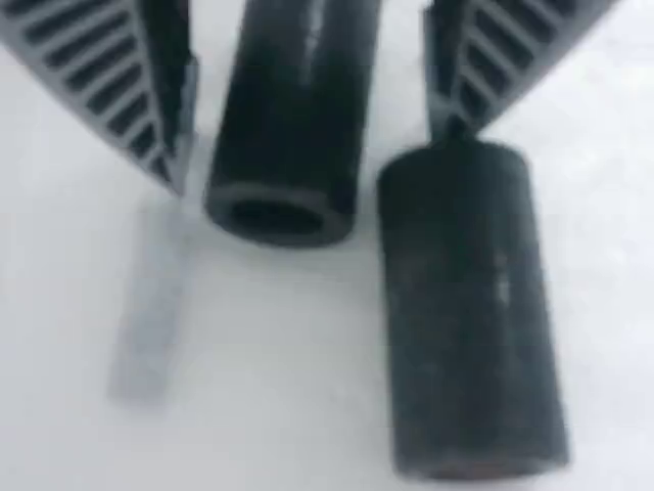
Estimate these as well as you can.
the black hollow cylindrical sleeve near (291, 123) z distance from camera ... 9 cm
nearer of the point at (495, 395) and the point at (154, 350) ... The point at (495, 395)
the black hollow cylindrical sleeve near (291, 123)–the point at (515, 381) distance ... 7 cm
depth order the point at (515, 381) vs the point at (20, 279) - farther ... The point at (20, 279)
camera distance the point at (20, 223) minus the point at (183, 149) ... 2 cm
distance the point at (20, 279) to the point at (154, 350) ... 4 cm
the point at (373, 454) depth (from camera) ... 15 cm
